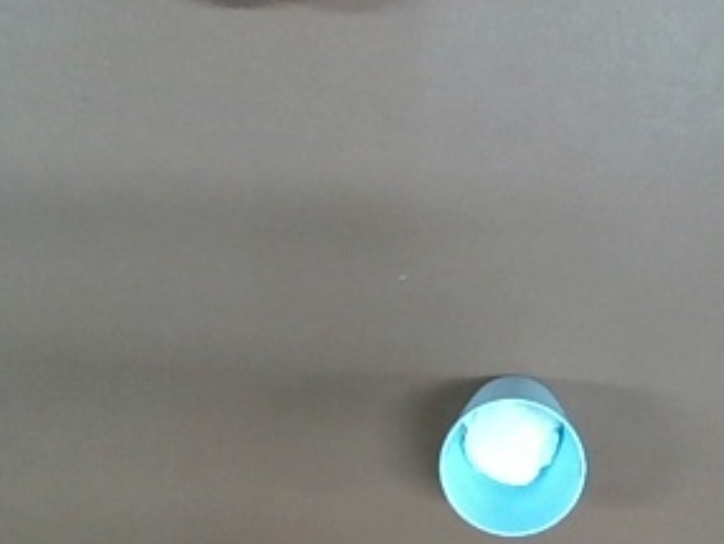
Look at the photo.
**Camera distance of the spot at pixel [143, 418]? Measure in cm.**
62.2 cm

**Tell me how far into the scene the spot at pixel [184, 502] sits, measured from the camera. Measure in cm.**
62.8 cm

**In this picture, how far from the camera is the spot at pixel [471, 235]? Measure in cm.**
56.8 cm

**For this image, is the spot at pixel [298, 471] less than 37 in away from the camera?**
yep

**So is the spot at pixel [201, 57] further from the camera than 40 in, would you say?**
nope

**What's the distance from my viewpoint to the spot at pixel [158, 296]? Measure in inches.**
23.8 in

